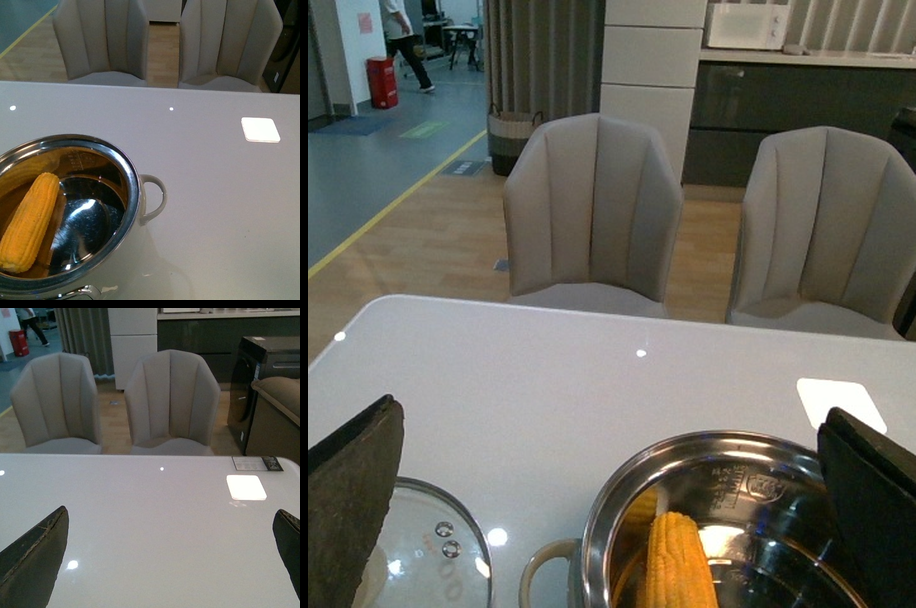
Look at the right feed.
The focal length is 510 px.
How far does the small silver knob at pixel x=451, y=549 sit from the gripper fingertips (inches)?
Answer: ~16.7in
